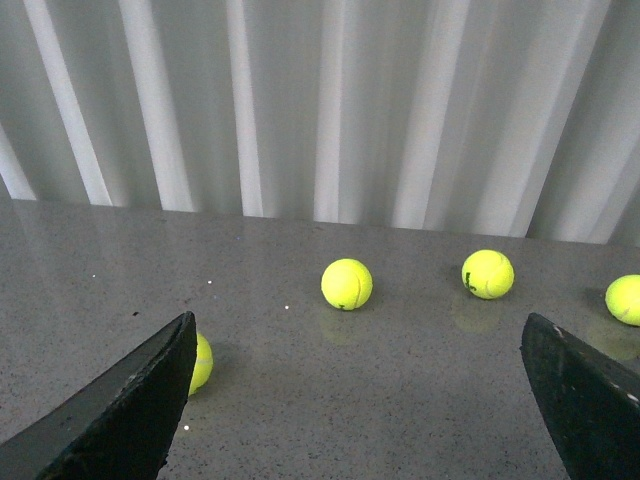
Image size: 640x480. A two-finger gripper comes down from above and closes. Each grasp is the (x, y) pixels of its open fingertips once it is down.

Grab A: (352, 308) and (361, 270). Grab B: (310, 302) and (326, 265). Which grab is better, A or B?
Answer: A

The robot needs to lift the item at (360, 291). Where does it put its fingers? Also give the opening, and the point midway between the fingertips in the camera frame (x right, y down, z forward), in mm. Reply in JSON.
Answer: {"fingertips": [[314, 282], [379, 286]], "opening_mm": 89, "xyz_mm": [37, 52, 543]}

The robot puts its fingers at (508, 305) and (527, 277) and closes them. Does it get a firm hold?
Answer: No

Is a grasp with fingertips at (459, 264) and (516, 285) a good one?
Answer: Yes

